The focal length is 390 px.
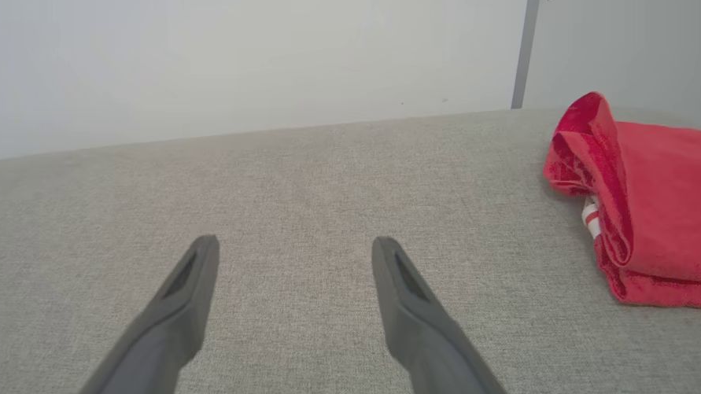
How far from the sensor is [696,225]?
0.740 ft

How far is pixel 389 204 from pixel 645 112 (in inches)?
12.88

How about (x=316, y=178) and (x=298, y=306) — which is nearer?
(x=298, y=306)

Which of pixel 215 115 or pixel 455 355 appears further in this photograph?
pixel 215 115

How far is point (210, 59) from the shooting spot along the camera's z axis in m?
0.566

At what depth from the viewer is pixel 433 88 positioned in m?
0.612

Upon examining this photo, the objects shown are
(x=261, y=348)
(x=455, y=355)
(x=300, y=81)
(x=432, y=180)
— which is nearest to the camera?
(x=455, y=355)

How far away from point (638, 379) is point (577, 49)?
0.602 meters

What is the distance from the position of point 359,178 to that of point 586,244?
15.6 centimetres

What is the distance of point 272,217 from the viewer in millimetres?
286

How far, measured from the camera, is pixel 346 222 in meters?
0.278

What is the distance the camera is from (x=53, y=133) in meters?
0.623

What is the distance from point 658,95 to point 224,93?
704 millimetres

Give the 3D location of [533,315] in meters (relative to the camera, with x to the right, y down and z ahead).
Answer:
(0.093, 0.061, 0.218)

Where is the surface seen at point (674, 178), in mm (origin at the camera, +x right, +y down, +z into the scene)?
(186, -11, 250)

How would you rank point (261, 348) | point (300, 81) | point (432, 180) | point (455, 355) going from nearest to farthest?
point (455, 355) < point (261, 348) < point (432, 180) < point (300, 81)

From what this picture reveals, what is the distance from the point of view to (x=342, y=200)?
298 millimetres

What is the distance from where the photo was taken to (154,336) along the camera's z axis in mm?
72

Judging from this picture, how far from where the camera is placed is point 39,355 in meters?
0.203

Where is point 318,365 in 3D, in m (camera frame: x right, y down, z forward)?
(-0.017, 0.084, 0.198)

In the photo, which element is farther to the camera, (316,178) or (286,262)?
(316,178)

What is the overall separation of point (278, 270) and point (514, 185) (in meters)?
0.187

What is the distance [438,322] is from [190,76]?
606 mm
